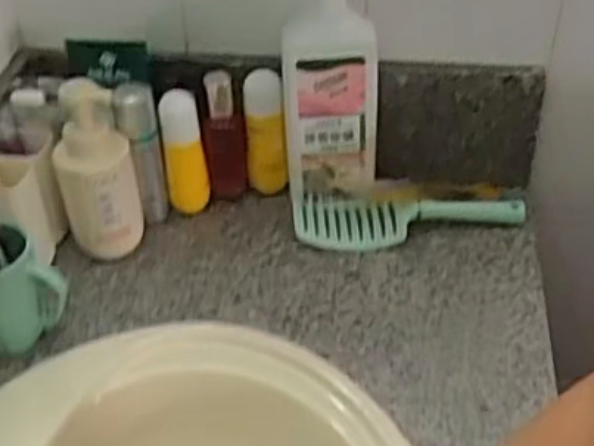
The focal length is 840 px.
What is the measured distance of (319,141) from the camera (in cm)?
90.9

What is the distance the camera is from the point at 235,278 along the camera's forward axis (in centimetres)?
88.5

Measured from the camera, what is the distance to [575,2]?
853mm

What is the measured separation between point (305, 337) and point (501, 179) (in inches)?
13.52

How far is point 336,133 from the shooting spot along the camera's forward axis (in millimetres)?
903

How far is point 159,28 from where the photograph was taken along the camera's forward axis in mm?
1019

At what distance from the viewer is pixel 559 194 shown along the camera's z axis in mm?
977

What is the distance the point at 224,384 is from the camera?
2.580 ft

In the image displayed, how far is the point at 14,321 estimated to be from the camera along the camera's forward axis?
0.788m

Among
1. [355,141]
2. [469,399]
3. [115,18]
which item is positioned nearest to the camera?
[469,399]

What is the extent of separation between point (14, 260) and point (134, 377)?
15.3 centimetres

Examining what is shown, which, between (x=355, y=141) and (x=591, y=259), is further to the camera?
(x=591, y=259)

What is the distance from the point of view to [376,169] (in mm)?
945

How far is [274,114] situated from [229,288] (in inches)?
8.09

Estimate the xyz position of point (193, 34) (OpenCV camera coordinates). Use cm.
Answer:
(-12.8, -23.3, 104.2)

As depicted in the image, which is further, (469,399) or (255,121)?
(255,121)

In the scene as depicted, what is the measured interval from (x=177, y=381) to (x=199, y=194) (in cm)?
24.3

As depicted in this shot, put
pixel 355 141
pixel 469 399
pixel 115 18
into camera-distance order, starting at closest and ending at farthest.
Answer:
1. pixel 469 399
2. pixel 355 141
3. pixel 115 18

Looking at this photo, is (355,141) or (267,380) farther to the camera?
(355,141)

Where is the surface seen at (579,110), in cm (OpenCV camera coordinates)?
(31.1, -12.4, 92.5)

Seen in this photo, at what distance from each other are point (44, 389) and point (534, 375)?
447 mm

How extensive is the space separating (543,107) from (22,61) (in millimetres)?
562

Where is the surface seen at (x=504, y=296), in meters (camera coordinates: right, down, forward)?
(0.213, 0.075, 0.864)
